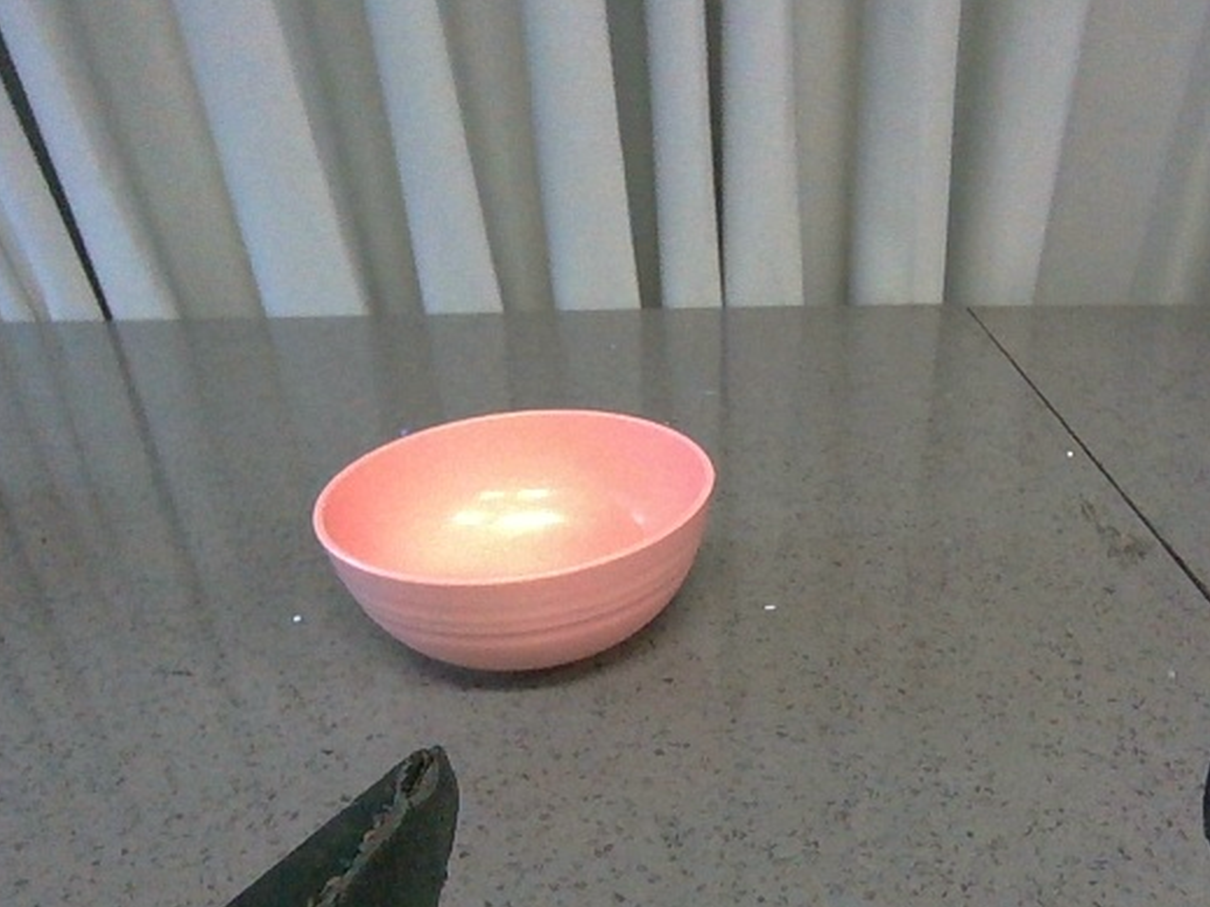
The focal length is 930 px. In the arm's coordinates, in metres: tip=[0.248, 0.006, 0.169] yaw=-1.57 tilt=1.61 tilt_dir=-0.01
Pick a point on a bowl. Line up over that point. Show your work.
Bowl: at (516, 535)
Spot straight below the gripper: below the image
Offset right in the image: about -0.100 m
Offset up in the image: about 0.269 m
Image right, in the arm's axes = (cos(yaw), sin(yaw)) = (cos(-1.57), sin(-1.57)) = (0.001, -1.000)
Image up, in the arm's axes = (-sin(yaw), cos(yaw)) = (1.000, 0.001)
Move = offset right * image right + offset up * image up = -0.100 * (0.001, -1.000) + 0.269 * (1.000, 0.001) = (0.269, 0.100) m
New position = tip + move = (0.248, 0.006) + (0.269, 0.100) = (0.517, 0.106) m
Distance to move = sqrt(0.269^2 + 0.100^2) = 0.287 m
Already lined up (within 0.02 m)? 0.287 >= 0.02, so no
